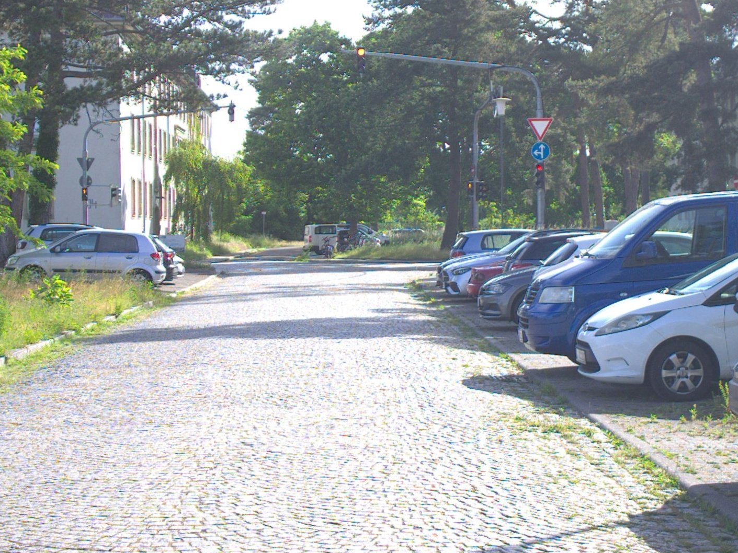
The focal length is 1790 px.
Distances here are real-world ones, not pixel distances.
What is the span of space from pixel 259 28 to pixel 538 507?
53104mm

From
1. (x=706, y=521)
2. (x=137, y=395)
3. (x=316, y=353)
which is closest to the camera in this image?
(x=706, y=521)

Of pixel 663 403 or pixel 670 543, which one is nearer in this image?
pixel 670 543

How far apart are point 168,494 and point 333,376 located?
8.63m

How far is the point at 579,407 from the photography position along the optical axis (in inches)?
640

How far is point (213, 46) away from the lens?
58.1 meters

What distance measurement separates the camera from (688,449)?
12.9 meters

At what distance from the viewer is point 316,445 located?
12341mm

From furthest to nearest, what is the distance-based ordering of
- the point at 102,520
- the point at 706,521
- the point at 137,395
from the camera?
1. the point at 137,395
2. the point at 706,521
3. the point at 102,520

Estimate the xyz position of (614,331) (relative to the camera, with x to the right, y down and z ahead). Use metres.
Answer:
(2.29, 0.51, 16.76)

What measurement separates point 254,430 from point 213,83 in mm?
51903

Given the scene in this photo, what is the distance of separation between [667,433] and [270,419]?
312 centimetres

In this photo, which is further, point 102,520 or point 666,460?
point 666,460

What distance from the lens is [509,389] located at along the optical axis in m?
17.9

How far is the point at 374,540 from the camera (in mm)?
8650

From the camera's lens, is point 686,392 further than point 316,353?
No

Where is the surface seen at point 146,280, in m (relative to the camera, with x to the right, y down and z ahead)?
(-4.82, 0.09, 38.77)

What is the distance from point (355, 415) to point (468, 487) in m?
4.52

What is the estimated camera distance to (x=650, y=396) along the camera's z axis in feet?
55.8

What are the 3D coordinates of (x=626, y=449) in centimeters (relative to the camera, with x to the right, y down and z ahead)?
(189, 127, 1320)

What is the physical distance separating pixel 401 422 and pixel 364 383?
3.18m

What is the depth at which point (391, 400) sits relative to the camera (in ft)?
52.7

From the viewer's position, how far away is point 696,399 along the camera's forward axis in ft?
53.9
